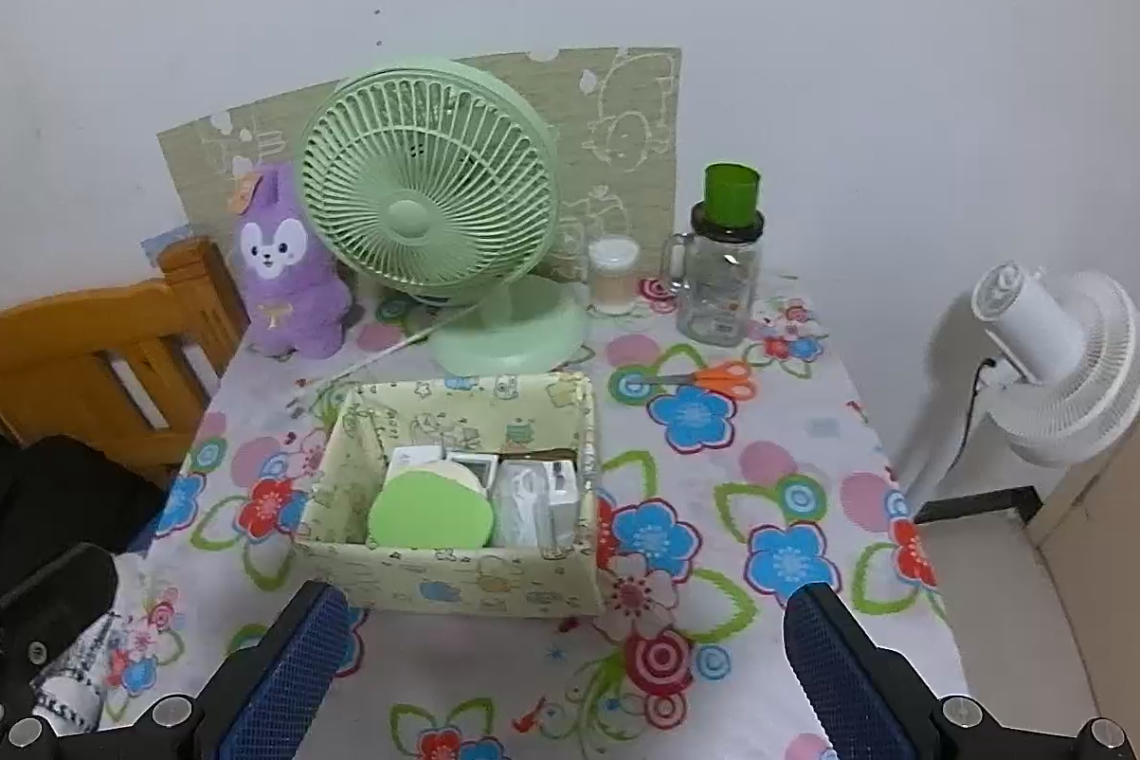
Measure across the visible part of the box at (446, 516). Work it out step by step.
Actual span ≈ 17.7 cm
Edges: (444, 379), (449, 612)
Apparent span = √((449 - 444)² + (612 - 379)²) = 233 px
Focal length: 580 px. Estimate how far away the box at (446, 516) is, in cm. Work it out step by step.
Depth = focal length × actual span / apparent span = 580 × 17.7 / 233 = 44.1 cm
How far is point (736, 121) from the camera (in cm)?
55.7
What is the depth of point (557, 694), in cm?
37.5
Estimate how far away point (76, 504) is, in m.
0.725
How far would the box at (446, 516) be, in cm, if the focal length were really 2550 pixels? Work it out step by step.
Depth = focal length × actual span / apparent span = 2550 × 17.7 / 233 = 193.7 cm
